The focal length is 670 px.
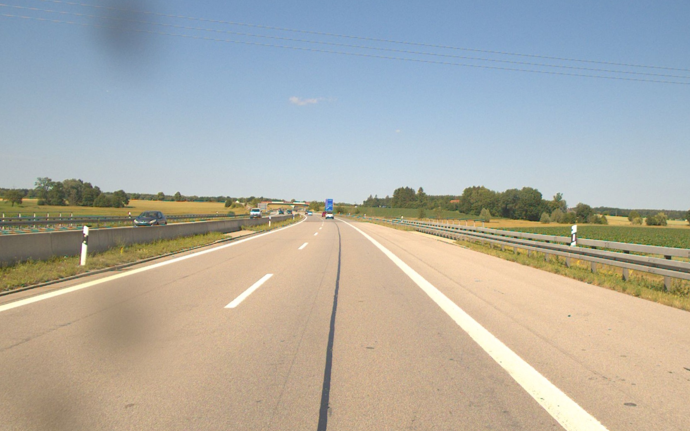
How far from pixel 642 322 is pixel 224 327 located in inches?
231

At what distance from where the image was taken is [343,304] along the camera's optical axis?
11235mm

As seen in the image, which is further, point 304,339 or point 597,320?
point 597,320

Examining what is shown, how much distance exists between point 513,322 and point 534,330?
597mm

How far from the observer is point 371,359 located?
701cm

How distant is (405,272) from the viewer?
17464mm

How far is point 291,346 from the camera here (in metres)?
7.84

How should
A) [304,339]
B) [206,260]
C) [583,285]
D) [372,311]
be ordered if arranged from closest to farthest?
[304,339]
[372,311]
[583,285]
[206,260]

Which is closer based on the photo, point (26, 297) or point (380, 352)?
point (380, 352)

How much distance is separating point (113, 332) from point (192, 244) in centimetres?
2134

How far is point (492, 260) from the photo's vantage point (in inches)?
856

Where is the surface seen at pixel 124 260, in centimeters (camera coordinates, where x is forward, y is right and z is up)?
(2048, -669, -130)

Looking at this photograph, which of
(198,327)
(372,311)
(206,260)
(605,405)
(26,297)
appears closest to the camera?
(605,405)

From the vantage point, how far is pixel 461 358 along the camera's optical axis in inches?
286

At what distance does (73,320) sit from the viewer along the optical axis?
31.7ft

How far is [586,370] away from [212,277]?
35.9 ft

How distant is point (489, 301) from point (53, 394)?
7762 mm

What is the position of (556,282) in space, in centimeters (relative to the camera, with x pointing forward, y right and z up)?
(1514, 484, -146)

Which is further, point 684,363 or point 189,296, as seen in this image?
point 189,296

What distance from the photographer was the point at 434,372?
6.45 m

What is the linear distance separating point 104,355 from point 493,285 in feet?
29.5

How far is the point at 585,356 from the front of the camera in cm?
721

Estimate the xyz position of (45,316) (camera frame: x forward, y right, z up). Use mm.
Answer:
(10173, -4495, -1442)
